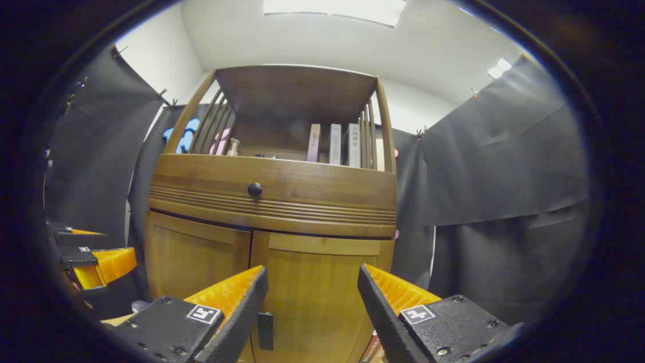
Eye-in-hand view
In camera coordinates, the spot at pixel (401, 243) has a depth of 94.3 cm.
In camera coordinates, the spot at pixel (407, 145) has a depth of 120.0 cm.
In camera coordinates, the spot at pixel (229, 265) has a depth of 26.2 cm.
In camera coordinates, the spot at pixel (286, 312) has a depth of 25.1 cm.
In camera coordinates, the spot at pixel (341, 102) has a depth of 67.8 cm.
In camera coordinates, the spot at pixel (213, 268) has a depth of 25.7 cm.
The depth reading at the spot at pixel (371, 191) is 34.6 cm.
